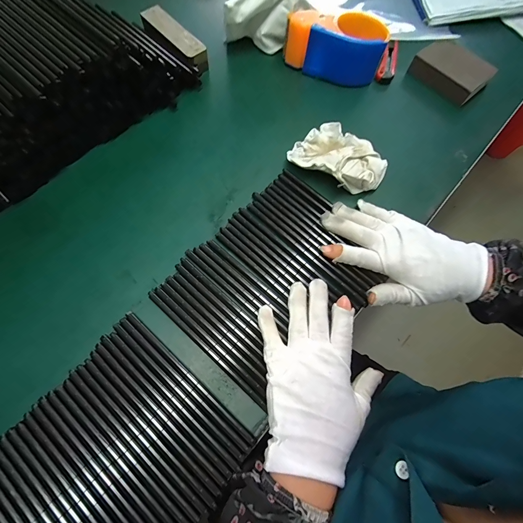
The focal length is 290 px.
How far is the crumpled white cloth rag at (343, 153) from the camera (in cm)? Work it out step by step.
Edges: (296, 141), (379, 184)
Actual size ≈ 11.4 cm
Size in the image = sqrt((379 - 296)^2 + (184 - 141)^2) = 93 px
Distance = focal length * actual size / size in the image = 290 * 11.4 / 93 = 35.5 cm
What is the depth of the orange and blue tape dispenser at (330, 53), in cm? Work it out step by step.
Edges: (284, 47), (388, 47)
Actual size ≈ 14.7 cm
Size in the image = 388 - 284 = 104 px
Distance = focal length * actual size / size in the image = 290 * 14.7 / 104 = 41.0 cm
